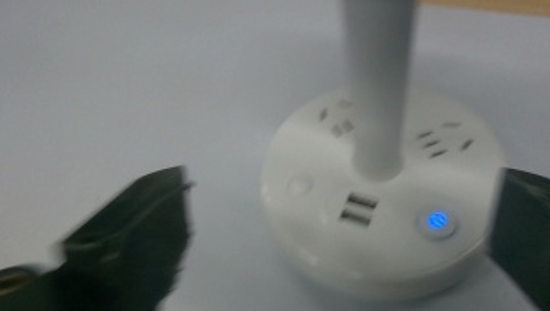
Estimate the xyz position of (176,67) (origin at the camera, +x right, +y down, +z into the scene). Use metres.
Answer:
(-0.079, -0.071, 0.305)

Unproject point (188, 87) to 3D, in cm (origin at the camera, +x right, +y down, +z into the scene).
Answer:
(-6.6, -5.2, 28.6)

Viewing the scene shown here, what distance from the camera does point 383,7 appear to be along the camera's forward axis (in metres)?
0.10

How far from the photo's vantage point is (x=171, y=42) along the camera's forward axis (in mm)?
328

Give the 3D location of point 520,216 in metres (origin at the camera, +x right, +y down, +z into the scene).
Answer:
(0.054, 0.013, 0.075)

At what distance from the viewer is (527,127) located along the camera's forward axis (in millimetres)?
200

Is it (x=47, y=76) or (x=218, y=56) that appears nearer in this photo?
(x=218, y=56)

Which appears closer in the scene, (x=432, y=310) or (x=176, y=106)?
(x=432, y=310)

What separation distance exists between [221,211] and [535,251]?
0.536ft

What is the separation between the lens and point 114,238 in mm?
65

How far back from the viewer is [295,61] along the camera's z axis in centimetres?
27.9

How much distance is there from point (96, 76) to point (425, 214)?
0.949ft

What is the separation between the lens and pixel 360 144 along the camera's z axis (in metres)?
0.15

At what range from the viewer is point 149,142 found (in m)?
0.26

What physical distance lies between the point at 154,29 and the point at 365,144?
27.0 centimetres

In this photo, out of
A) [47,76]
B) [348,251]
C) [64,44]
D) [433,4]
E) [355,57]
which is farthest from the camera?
[64,44]

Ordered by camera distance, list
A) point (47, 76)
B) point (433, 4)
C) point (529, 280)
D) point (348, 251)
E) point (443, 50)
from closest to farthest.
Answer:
1. point (529, 280)
2. point (348, 251)
3. point (443, 50)
4. point (433, 4)
5. point (47, 76)

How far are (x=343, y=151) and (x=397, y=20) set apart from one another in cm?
8.3

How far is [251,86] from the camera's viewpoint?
27.2 centimetres

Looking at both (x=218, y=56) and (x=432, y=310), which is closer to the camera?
(x=432, y=310)

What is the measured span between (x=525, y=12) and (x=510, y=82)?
0.11 metres

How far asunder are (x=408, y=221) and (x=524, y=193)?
7.9 cm

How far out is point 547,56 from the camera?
0.23 m
